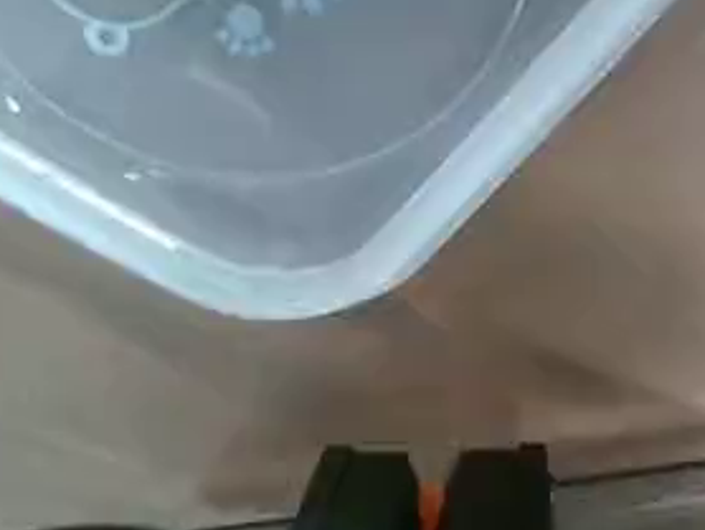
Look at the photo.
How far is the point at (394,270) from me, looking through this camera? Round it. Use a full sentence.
From the lens, the point at (394,270) is about 0.17 m away.
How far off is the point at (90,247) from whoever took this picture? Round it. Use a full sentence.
The range from the camera to the point at (90,247) is 0.18 m.
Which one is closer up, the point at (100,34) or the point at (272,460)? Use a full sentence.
Depth-wise, of the point at (100,34) and the point at (272,460), the nearer is the point at (100,34).
